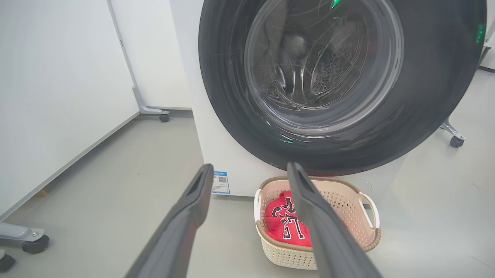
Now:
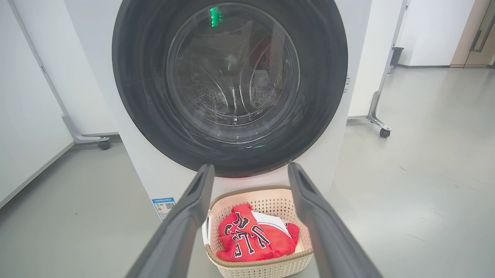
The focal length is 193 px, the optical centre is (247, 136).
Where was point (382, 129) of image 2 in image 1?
[454, 138]
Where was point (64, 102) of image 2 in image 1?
[135, 75]
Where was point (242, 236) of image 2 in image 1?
[292, 220]
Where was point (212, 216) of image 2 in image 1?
[262, 196]
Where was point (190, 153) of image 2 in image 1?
[251, 132]
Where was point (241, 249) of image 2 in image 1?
[290, 232]
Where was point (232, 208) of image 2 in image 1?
[281, 193]
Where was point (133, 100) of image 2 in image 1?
[208, 75]
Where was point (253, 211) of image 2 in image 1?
hidden
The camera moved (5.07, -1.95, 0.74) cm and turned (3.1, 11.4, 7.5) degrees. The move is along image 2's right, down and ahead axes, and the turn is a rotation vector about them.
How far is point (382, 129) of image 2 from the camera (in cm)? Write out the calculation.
Match in image 1: (454, 138)
Lens distortion: too large to triangulate
Depth: about 104.2 cm
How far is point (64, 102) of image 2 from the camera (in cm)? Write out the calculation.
Match in image 1: (135, 75)
Lens distortion: too large to triangulate
Depth: about 89.1 cm
